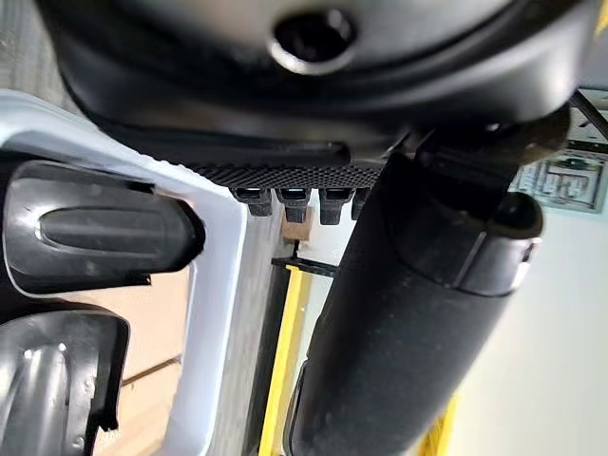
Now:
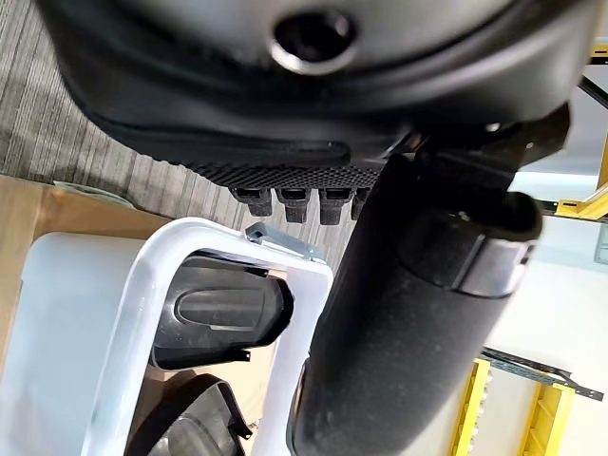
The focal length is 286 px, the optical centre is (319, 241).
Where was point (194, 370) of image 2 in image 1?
[85, 298]
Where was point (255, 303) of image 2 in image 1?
[154, 228]
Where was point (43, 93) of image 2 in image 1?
out of view
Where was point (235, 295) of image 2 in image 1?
[122, 218]
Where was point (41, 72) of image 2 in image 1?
out of view
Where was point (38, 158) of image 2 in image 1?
out of view
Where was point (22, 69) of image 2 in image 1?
out of view
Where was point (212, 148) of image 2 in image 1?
on the gripper
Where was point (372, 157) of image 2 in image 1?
on the gripper
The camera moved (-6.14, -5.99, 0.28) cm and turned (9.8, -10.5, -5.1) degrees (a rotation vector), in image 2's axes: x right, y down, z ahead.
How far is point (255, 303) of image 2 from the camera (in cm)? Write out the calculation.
Same point in image 1: (154, 228)
Lens distortion: small
With the camera's turn undone = (154, 228) rotated by (-9.8, 10.5, 5.1) degrees = (217, 265)
Disparity in x = 217 − 255 = -38 px
Pixels from centre = 217 − 319 = -102 px
Depth = (focal length × move right − pixels from centre × move ahead) / disparity = (286 × (-6.14) − (-102) × 0.28) / (-38) = (-1756.04 − (-28.56)) / (-38) = -1727.48 / (-38) = 45.5 cm
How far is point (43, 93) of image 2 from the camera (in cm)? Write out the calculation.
Same point in image 1: out of view, so can't triangulate
Estimated depth ≈ 45.6 cm
